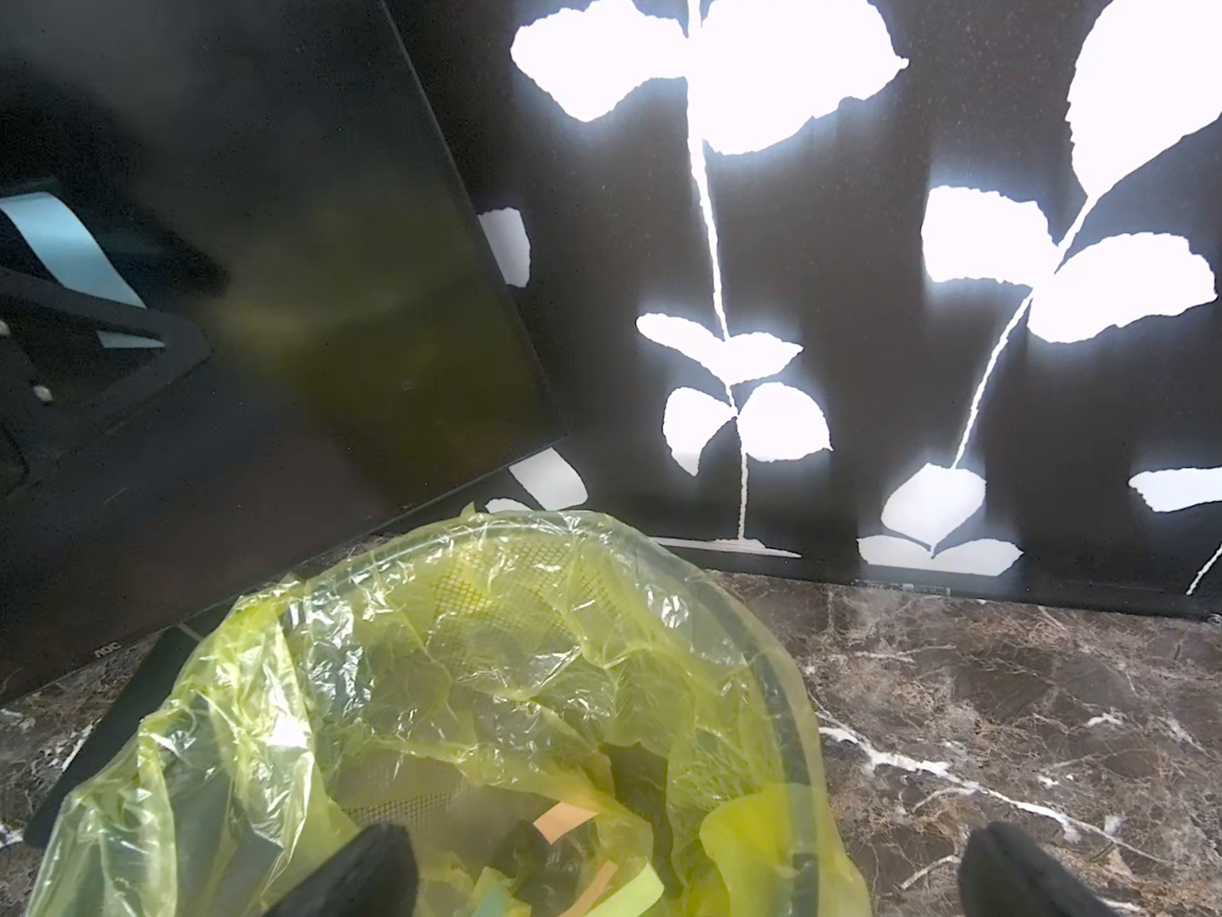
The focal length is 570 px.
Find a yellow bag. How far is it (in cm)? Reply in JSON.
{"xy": [491, 687], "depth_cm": 31.2}
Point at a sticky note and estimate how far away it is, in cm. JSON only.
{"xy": [61, 238], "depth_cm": 22.6}
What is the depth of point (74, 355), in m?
0.212
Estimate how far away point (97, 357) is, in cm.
21.6
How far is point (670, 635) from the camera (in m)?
0.227
